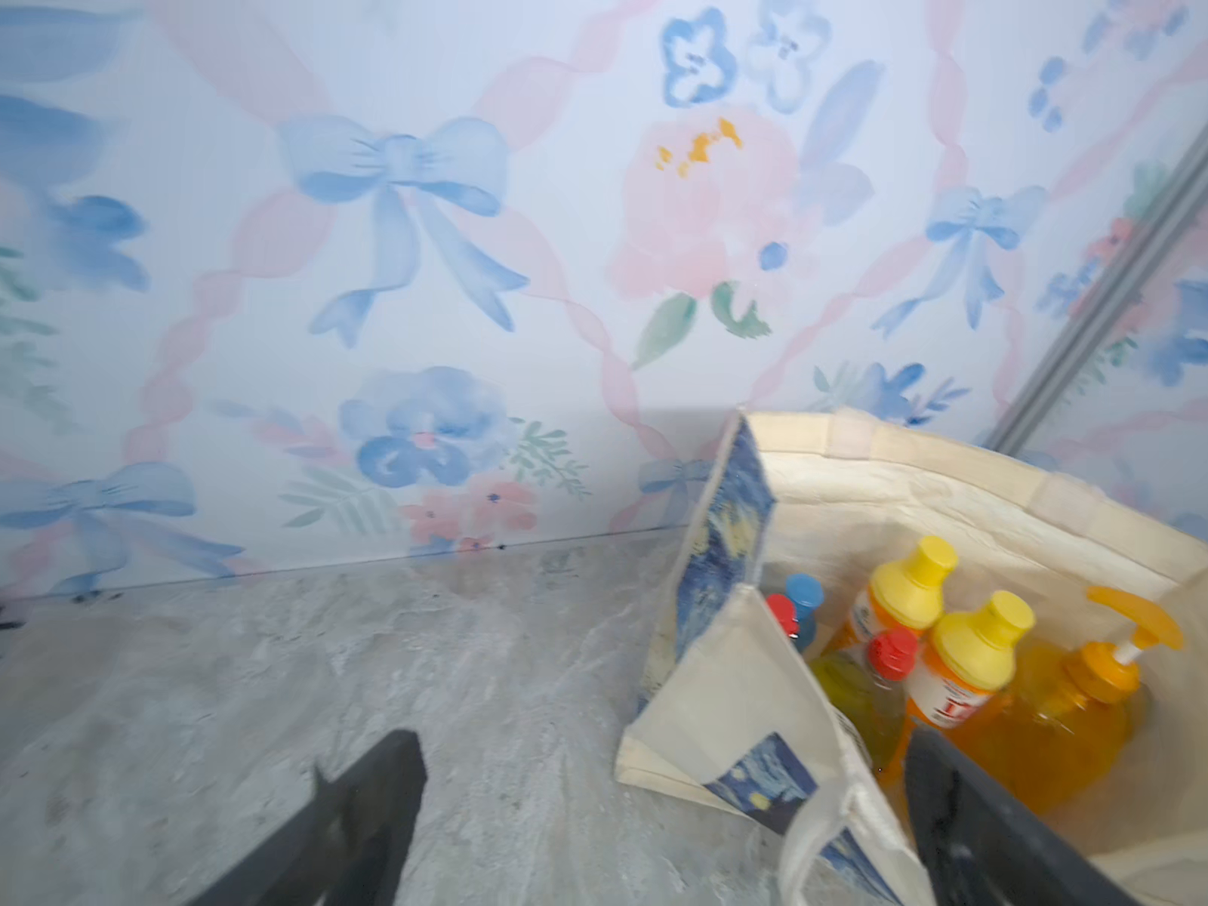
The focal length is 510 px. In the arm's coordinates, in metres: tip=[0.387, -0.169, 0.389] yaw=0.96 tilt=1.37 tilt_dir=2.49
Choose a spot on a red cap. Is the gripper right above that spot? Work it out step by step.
Red cap: at (895, 646)
Where the gripper would land: below the image
Gap right in the image ≈ 0.190 m
Gap up in the image ≈ 0.152 m
Image right, in the arm's axes = (cos(yaw), sin(yaw)) = (cos(0.96), sin(0.96)) = (0.574, 0.819)
Image up, in the arm's axes = (-sin(yaw), cos(yaw)) = (-0.819, 0.574)
Move = gap right × image right + gap up × image up = 0.190 × (0.574, 0.819) + 0.152 × (-0.819, 0.574) = (-0.015, 0.243) m
Goal = tip + move = (0.387, -0.169) + (-0.015, 0.243) = (0.372, 0.074) m
Distance to move = √((-0.015)² + 0.243²) = 0.243 m
Lined up (within 0.02 m)? 0.243 ≥ 0.02, so no
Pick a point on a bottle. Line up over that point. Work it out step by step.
Bottle: at (899, 599)
Where the gripper would land: below the image
Gap right in the image ≈ 0.210 m
Gap up in the image ≈ 0.191 m
Image right, in the arm's axes = (cos(yaw), sin(yaw)) = (cos(0.96), sin(0.96)) = (0.574, 0.819)
Image up, in the arm's axes = (-sin(yaw), cos(yaw)) = (-0.819, 0.574)
Move = gap right × image right + gap up × image up = 0.210 × (0.574, 0.819) + 0.191 × (-0.819, 0.574) = (-0.036, 0.282) m
Goal = tip + move = (0.387, -0.169) + (-0.036, 0.282) = (0.351, 0.113) m
Distance to move = √((-0.036)² + 0.282²) = 0.284 m
Lined up already (within 0.02 m)? 0.284 ≥ 0.02, so no
